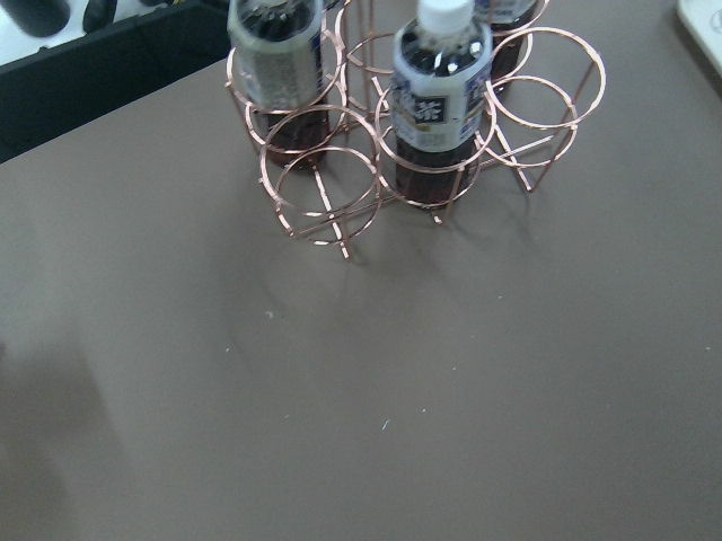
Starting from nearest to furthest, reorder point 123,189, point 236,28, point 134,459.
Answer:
point 236,28
point 134,459
point 123,189

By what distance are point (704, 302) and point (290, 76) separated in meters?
0.39

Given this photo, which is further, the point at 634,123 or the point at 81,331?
the point at 634,123

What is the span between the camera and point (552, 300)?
0.46m

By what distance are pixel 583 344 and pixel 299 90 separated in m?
0.31

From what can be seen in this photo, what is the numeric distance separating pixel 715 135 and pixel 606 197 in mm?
128

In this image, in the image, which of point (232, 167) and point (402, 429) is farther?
point (232, 167)

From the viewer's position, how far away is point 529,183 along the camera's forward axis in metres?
0.49

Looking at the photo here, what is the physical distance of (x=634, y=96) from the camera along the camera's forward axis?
51.0cm

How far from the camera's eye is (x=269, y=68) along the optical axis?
0.36 m

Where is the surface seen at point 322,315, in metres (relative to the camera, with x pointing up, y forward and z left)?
(-0.036, 0.458, 0.034)

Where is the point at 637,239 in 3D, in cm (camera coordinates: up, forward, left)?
(3.1, 46.8, -24.7)

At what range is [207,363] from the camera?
0.45 m

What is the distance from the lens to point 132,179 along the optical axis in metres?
0.50

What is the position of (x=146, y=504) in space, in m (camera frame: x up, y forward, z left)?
(-0.184, 0.418, 0.172)

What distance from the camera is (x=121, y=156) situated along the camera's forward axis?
0.51 meters

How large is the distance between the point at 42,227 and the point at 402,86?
368 millimetres

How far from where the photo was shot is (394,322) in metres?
0.45

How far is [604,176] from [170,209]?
0.40m

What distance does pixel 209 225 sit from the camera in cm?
48.5

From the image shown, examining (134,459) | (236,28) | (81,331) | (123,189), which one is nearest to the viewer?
(236,28)

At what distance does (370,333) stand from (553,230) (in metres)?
0.19
